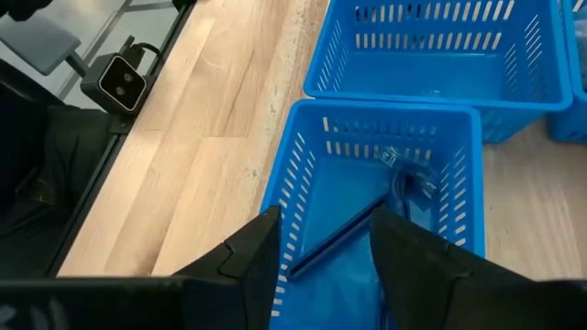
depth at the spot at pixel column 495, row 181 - 7.9 inches.
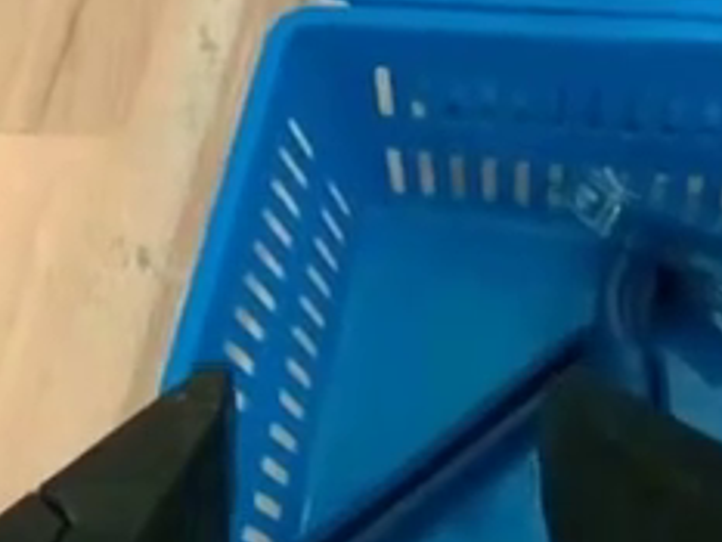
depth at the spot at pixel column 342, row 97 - 8.1 inches.
